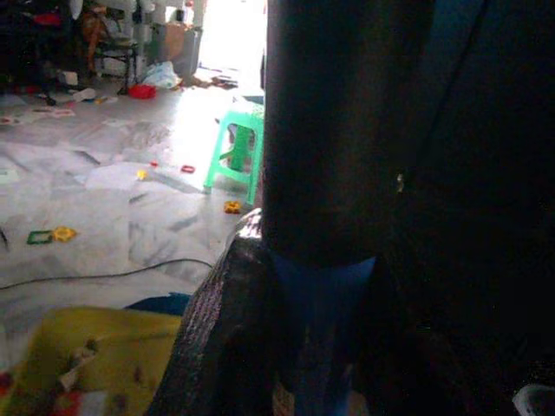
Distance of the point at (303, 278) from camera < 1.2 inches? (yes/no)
no
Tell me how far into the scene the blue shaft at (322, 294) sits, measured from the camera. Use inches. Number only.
2.6
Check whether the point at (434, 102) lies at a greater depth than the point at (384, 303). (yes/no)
yes
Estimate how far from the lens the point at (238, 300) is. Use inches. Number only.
2.4
